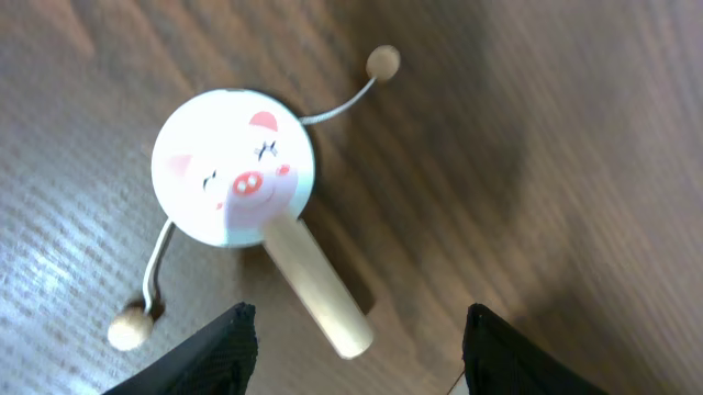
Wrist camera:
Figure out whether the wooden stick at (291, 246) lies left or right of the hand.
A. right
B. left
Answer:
B
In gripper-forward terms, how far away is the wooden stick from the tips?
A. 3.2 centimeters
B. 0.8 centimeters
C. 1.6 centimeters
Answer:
A
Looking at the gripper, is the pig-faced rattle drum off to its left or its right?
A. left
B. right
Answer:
A
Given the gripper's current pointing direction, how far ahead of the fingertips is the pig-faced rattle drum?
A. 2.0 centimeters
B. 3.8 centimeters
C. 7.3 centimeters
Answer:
B
